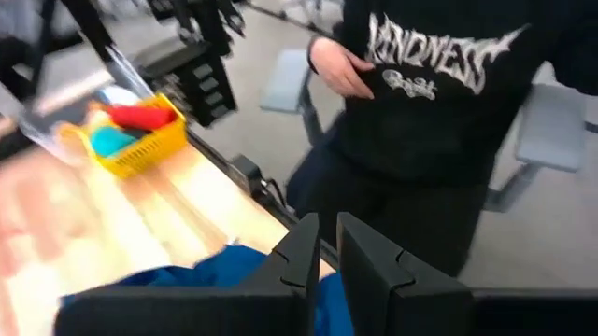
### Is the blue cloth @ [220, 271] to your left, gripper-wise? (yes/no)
Yes.

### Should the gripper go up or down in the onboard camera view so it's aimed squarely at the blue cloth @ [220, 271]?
Down.

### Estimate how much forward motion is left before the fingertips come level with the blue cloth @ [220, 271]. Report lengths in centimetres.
19.7 cm.

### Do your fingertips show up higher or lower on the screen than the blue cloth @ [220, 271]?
Higher.

